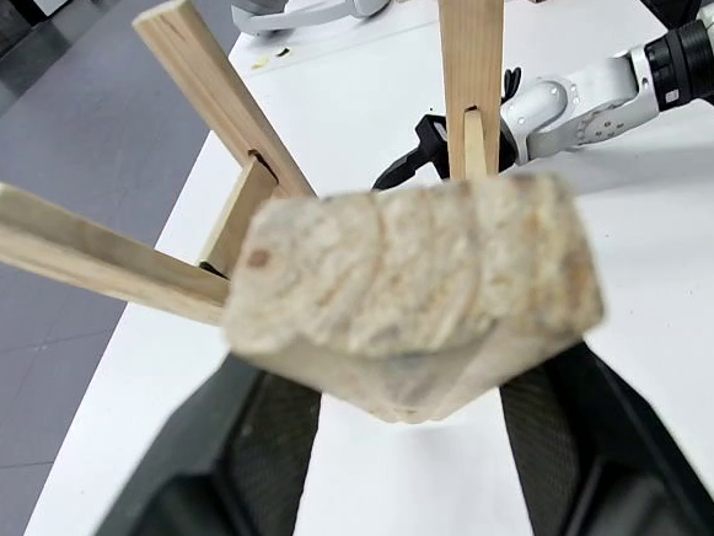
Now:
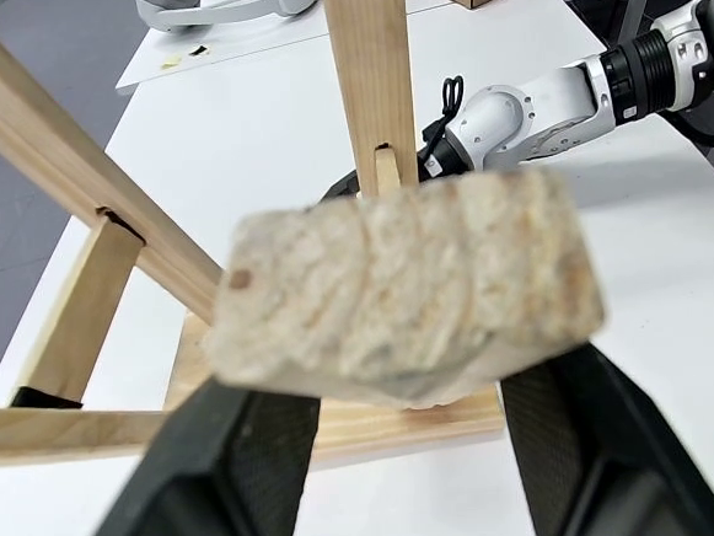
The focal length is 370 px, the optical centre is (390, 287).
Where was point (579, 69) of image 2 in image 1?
[625, 59]
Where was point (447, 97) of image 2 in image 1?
[507, 85]
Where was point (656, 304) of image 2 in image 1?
[696, 273]
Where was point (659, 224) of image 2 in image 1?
[707, 202]
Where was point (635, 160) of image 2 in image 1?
[689, 143]
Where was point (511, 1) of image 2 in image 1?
out of view
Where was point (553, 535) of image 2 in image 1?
on the gripper
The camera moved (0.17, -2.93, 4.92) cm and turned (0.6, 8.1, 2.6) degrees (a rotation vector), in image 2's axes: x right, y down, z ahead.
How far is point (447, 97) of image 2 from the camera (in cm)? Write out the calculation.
Match in image 1: (507, 85)
Lens distortion: small
Corrected for the turn = (507, 85) rotated by (-0.6, -8.1, -2.6) degrees = (442, 93)
Parallax in x = 442 - 447 = -5 px, too small to triangulate
Estimated depth ≈ 29.3 cm
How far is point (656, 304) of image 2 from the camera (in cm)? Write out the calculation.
Match in image 1: (696, 273)
Lens distortion: small
Corrected for the turn = (696, 273) rotated by (-0.6, -8.1, -2.6) degrees = (616, 267)
Parallax in x = 616 - 656 = -40 px
Pixels from centre = 616 - 390 = 226 px
Depth = (focal length * move right - pixels from centre * move ahead) / parallax = (370 * 0.17 - 226 * 4.92) / (-40) = (62.9 - 1111.92) / (-40) = -1049.02 / (-40) = 26.2 cm
